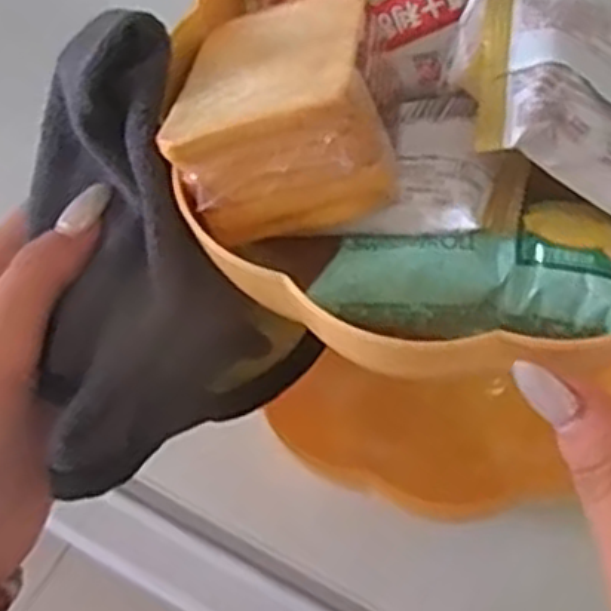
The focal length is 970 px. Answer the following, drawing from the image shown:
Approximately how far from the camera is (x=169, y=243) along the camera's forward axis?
0.926 feet

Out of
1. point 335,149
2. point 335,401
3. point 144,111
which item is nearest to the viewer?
point 335,149

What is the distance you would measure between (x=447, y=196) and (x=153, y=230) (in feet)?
0.276

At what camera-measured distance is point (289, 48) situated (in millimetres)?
271

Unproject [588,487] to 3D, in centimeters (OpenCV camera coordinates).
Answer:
(6.4, 4.0, 22.3)

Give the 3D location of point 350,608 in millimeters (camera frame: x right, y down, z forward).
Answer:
(20, 125, 429)

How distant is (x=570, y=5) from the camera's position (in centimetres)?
26.2

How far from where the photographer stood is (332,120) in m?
0.243

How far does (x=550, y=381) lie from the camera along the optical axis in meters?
0.226

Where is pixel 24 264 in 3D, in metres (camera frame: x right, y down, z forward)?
(-0.080, -0.012, 0.283)

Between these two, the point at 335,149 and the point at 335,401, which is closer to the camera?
the point at 335,149

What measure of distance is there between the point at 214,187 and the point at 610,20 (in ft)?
0.396

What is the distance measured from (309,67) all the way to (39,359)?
0.110 meters

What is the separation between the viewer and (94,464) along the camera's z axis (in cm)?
27.5

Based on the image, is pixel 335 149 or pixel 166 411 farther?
pixel 166 411

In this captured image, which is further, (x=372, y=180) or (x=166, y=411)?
(x=166, y=411)

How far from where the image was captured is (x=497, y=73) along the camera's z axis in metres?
0.252

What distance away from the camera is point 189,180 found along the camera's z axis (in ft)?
0.848

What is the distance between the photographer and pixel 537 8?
0.260 meters

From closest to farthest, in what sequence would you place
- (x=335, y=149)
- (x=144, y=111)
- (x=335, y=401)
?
(x=335, y=149), (x=144, y=111), (x=335, y=401)

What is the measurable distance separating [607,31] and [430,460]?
188mm

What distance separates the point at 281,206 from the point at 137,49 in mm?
61

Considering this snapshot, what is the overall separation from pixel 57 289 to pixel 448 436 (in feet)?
0.588
